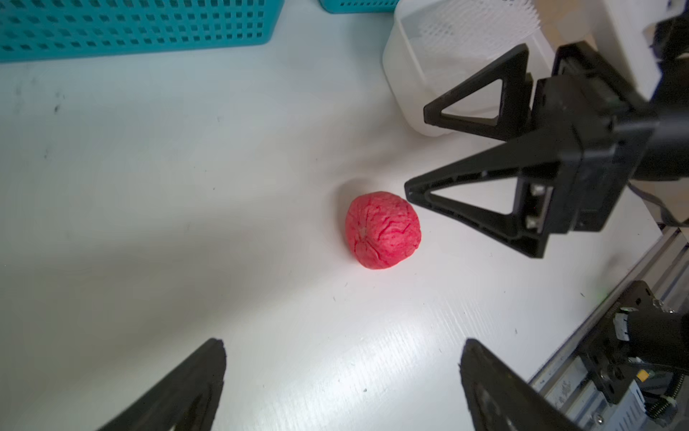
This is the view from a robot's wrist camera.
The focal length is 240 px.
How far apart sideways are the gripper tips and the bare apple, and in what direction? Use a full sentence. Centering the tool tip on the bare apple calls for a sideways translation of 3.7 cm right.
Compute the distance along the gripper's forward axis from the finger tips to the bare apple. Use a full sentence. The gripper's remaining advance to be level with the bare apple is 13.0 cm.
